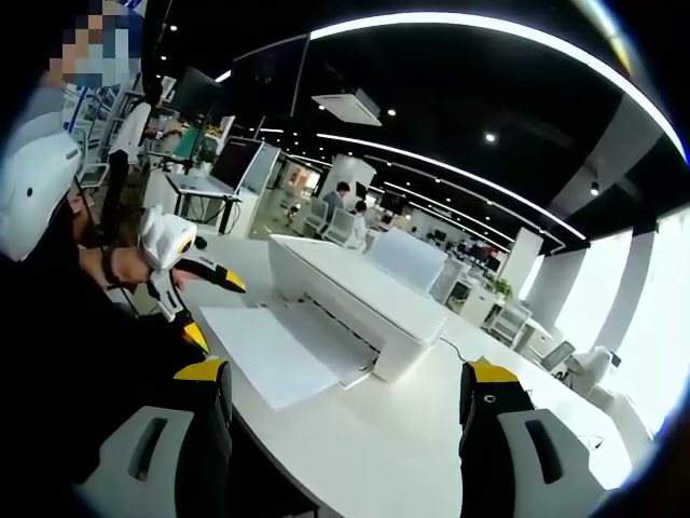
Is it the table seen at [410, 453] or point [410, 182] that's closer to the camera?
The table seen at [410, 453].
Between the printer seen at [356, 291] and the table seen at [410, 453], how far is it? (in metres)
0.30 metres.
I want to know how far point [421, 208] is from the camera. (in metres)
4.59 metres.
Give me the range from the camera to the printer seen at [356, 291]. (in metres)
0.40 metres.
